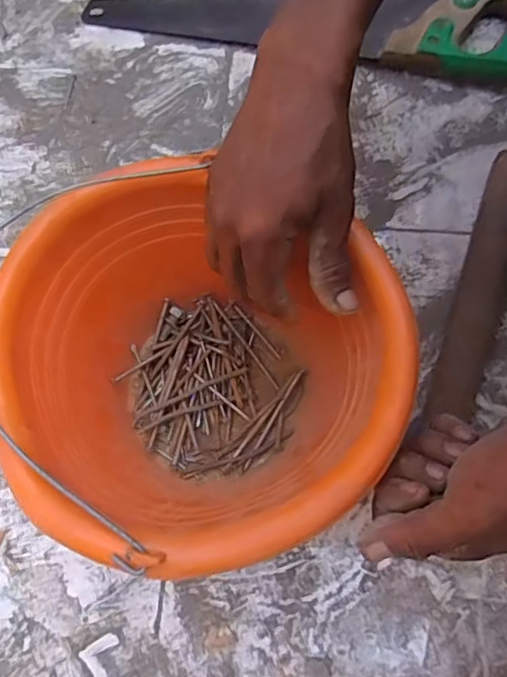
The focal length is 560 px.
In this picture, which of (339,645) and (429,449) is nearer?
(429,449)

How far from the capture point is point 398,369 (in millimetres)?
319

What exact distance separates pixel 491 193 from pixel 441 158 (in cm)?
6.5

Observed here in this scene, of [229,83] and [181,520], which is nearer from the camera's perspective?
[181,520]

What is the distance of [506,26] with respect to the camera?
0.596 metres

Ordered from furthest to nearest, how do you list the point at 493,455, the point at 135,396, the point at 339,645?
the point at 135,396
the point at 339,645
the point at 493,455

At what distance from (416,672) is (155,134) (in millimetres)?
524

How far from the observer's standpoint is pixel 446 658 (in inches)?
16.78

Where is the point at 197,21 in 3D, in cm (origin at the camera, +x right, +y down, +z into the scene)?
(-6.5, -36.8, 61.8)

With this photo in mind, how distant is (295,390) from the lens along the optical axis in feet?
1.546

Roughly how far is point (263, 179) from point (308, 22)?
83 millimetres

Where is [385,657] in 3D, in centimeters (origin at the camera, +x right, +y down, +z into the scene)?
(9.3, 22.7, 42.7)

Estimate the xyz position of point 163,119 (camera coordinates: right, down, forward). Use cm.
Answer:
(-9.7, -23.7, 57.9)

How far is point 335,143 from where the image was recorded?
0.959ft

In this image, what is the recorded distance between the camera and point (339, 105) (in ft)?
0.940

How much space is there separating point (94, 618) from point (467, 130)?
55.7cm

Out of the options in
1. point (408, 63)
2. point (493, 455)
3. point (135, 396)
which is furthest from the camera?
point (408, 63)

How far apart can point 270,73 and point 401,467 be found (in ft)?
0.754

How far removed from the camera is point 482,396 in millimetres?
484

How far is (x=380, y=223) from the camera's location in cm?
53.3

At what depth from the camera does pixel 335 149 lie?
29.4cm

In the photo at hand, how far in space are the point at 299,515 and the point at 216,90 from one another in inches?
18.29

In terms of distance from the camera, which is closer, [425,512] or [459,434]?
[425,512]
